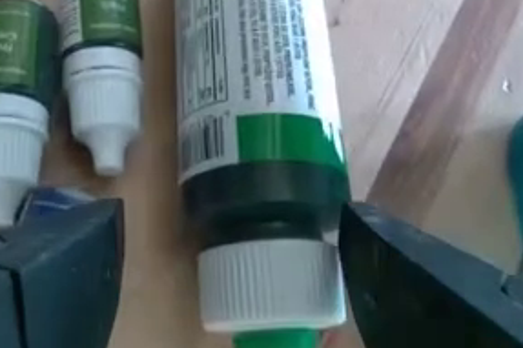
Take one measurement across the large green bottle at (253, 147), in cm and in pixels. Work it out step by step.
Physical size ~ 3.2 cm
Edges: (179, 151), (341, 144)
Size in the image = sqrt((341 - 179)**2 + (151 - 144)**2) = 162 px
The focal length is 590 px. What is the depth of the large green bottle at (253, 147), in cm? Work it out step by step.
Distance = focal length * physical size / size in the image = 590 * 3.2 / 162 = 11.7 cm
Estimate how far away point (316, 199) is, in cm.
10.8
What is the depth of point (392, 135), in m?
0.157
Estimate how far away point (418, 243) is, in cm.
8.6
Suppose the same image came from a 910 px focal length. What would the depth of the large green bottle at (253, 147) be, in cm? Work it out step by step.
Distance = focal length * physical size / size in the image = 910 * 3.2 / 162 = 18.0 cm
